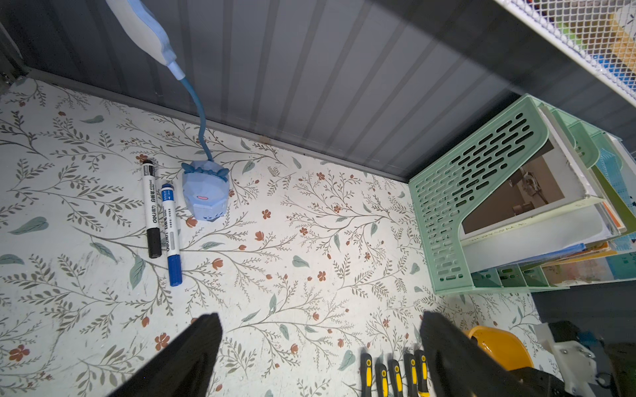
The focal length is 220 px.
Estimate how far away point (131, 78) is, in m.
0.378
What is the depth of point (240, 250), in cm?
35.3
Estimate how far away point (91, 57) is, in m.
0.347
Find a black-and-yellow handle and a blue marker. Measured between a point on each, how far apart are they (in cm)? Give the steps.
Black-and-yellow handle: at (420, 367), depth ~ 37.6 cm
Blue marker: at (166, 189), depth ~ 33.3 cm
Gap in the image plane ~ 48.8 cm
Depth gap = 37.6 - 33.3 = 4.3 cm
Straight-line distance = sqrt(gap in the image plane**2 + depth gap**2) = sqrt(48.8**2 + 4.3**2) = 49.0 cm
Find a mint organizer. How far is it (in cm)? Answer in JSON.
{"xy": [460, 179], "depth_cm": 43.6}
